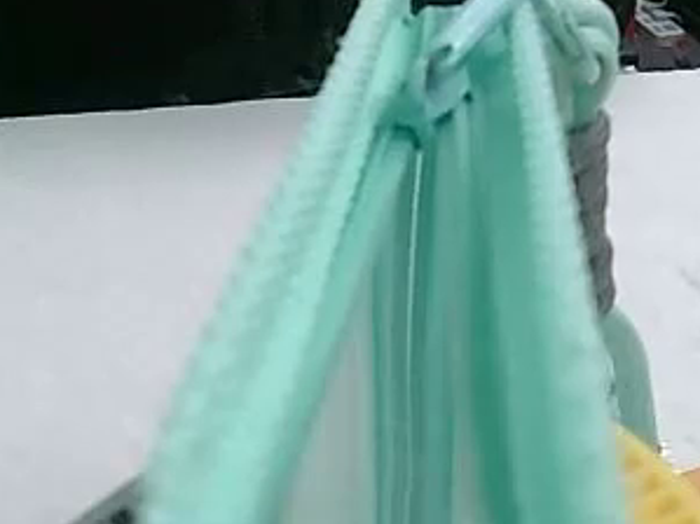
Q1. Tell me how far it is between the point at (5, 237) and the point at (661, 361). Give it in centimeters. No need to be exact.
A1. Somewhere around 27 cm.

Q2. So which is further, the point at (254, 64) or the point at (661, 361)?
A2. The point at (254, 64), by depth.

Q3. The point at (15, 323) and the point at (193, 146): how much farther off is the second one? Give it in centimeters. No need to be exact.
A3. 10 cm farther.

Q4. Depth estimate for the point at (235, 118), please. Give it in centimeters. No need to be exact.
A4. The camera is 53 cm from the point at (235, 118).

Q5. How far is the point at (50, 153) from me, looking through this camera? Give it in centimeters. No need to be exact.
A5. 50 cm from the camera.

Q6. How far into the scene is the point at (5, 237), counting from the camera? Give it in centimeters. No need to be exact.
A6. Roughly 45 cm from the viewpoint.

